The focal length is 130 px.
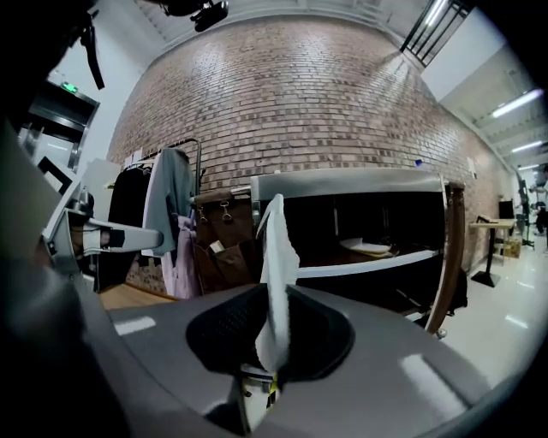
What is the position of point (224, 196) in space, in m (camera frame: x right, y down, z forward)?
(-0.163, -0.075, 0.404)

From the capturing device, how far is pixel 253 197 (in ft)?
1.252

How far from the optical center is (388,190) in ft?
1.032

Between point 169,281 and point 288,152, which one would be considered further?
point 288,152

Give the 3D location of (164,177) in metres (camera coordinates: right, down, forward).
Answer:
(-0.501, -0.191, 0.471)

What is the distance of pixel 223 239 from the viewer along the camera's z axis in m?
0.437

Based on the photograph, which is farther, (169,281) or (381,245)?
(169,281)

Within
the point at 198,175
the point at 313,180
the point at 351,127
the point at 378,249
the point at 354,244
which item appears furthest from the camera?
the point at 351,127

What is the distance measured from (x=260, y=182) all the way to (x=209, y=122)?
1033mm

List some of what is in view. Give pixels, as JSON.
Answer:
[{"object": "slipper", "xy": [276, 274]}]

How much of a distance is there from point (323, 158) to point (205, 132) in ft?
3.221

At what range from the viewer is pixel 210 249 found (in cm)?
38.5

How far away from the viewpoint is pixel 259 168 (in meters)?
0.855

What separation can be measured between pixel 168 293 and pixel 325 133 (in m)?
1.451

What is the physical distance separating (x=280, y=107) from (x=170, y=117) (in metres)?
1.178

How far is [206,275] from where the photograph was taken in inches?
17.39

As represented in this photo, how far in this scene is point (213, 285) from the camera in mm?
445

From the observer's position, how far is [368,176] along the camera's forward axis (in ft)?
1.059
